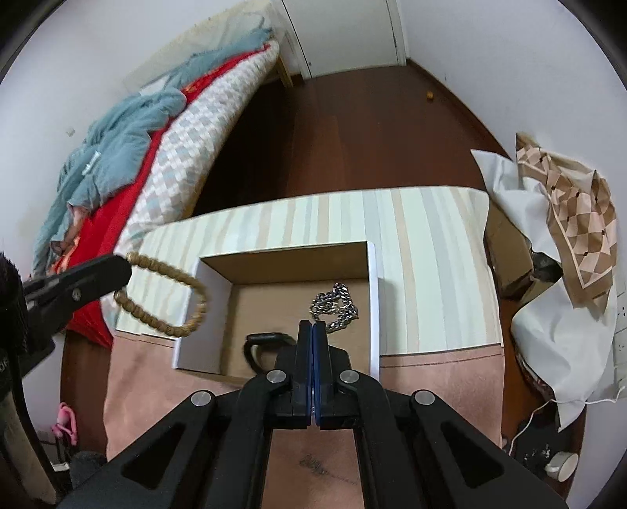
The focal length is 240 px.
**the depth at the tabletop at (314, 468) in cm? Round it. Don't use digits. Write "can't see it" for anything that's not in the picture.**
seventeen centimetres

